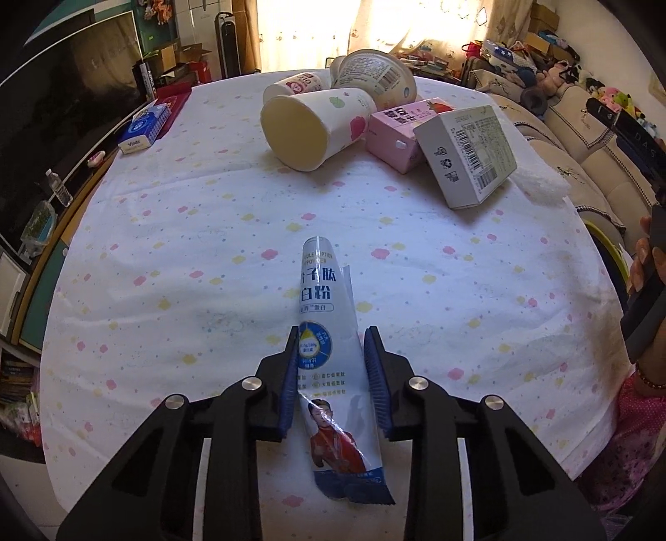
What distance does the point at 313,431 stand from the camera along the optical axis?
0.085 m

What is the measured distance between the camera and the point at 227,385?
11.8 cm

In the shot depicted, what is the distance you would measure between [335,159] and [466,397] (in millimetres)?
208

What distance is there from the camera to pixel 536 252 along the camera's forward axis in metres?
0.172

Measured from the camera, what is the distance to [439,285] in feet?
0.500

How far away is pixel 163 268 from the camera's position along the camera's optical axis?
151 mm

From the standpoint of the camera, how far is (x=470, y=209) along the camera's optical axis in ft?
0.622

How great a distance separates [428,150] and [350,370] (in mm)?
166

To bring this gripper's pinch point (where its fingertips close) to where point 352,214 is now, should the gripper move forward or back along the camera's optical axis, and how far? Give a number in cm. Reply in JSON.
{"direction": "forward", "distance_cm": 4.7}

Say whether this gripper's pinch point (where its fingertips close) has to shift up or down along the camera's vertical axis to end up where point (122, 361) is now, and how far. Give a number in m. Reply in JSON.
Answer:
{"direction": "down", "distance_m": 0.021}

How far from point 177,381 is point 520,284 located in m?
0.239

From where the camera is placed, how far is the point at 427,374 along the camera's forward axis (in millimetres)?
125

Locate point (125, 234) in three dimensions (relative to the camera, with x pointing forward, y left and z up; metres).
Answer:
(0.166, 0.176, 0.034)

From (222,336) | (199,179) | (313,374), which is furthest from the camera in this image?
(199,179)

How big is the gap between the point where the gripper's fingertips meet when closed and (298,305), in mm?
27

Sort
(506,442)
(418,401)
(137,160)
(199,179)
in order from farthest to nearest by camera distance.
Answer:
(137,160), (199,179), (418,401), (506,442)

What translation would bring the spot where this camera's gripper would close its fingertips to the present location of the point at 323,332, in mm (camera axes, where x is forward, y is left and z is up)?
(-25, 3, 10)

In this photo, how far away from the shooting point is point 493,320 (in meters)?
0.140

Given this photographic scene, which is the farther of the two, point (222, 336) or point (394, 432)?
point (222, 336)

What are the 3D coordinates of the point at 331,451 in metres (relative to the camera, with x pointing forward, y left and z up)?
(0.077, 0.000, -0.065)

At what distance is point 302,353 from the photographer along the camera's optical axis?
103 millimetres

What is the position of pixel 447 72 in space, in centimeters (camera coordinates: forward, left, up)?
(168.9, -112.4, 194.2)

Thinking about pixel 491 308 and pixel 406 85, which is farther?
pixel 406 85

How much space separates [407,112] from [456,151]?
3.17 inches

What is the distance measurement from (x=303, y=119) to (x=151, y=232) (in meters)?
0.146

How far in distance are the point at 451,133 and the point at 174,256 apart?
0.215 meters

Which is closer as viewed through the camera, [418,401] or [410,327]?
[418,401]
